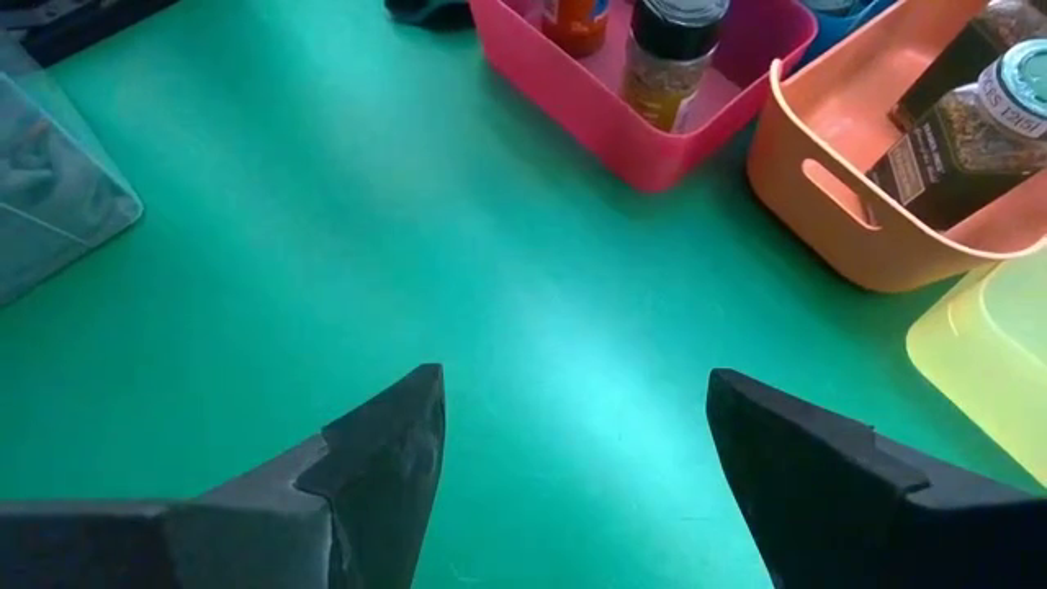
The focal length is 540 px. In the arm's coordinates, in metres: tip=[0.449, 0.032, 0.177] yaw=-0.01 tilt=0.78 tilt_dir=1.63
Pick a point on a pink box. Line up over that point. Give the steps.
Pink box: pixel (568, 84)
Going straight down, the gripper lands at: (571, 476)
Offset right in the picture ≈ 0.003 m
Offset up in the picture ≈ 0.209 m
Picture right, in the arm's axes = (cos(yaw), sin(yaw)) = (cos(-0.01), sin(-0.01)) = (1.000, -0.010)
Picture up, in the arm's axes = (-sin(yaw), cos(yaw)) = (0.010, 1.000)
Move = offset right × picture right + offset up × picture up = 0.003 × (1.000, -0.010) + 0.209 × (0.010, 1.000) = (0.005, 0.209) m
Goal = tip + move = (0.449, 0.032) + (0.005, 0.209) = (0.454, 0.241) m
Length of the move = √(0.005² + 0.209²) = 0.209 m
Lined up before moving (within 0.02 m)? 0.209 ≥ 0.02, so no
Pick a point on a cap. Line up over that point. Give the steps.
Cap: pixel (674, 23)
Going straight down, the gripper lands at: (571, 476)
Offset right in the picture ≈ 0.049 m
Offset up in the picture ≈ 0.184 m
Picture right, in the arm's axes = (cos(yaw), sin(yaw)) = (cos(-0.01), sin(-0.01)) = (1.000, -0.010)
Picture up, in the arm's axes = (-sin(yaw), cos(yaw)) = (0.010, 1.000)
Move = offset right × picture right + offset up × picture up = 0.049 × (1.000, -0.010) + 0.184 × (0.010, 1.000) = (0.051, 0.184) m
Goal = tip + move = (0.449, 0.032) + (0.051, 0.184) = (0.500, 0.216) m
Length of the move = √(0.051² + 0.184²) = 0.191 m
Lined up before moving (within 0.02 m)? 0.191 ≥ 0.02, so no
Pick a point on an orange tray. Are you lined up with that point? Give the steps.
Orange tray: pixel (802, 180)
Going straight down, the gripper lands at: (571, 476)
Offset right in the picture ≈ 0.124 m
Offset up in the picture ≈ 0.143 m
Picture right, in the arm's axes = (cos(yaw), sin(yaw)) = (cos(-0.01), sin(-0.01)) = (1.000, -0.010)
Picture up, in the arm's axes = (-sin(yaw), cos(yaw)) = (0.010, 1.000)
Move = offset right × picture right + offset up × picture up = 0.124 × (1.000, -0.010) + 0.143 × (0.010, 1.000) = (0.125, 0.142) m
Goal = tip + move = (0.449, 0.032) + (0.125, 0.142) = (0.574, 0.174) m
Length of the move = √(0.125² + 0.142²) = 0.189 m
Lined up (within 0.02 m)? 0.189 ≥ 0.02, so no
